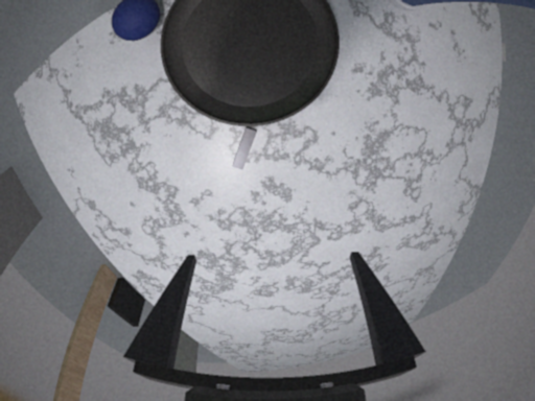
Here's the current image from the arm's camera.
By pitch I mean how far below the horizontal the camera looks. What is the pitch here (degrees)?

55 degrees

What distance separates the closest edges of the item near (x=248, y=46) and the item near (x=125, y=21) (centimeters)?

0.7 cm

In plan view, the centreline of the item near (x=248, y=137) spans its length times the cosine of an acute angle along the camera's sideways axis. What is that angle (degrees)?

69 degrees

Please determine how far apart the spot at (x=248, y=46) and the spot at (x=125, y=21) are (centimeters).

16.5 cm

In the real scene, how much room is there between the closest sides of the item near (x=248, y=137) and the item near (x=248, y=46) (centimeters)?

0.9 cm

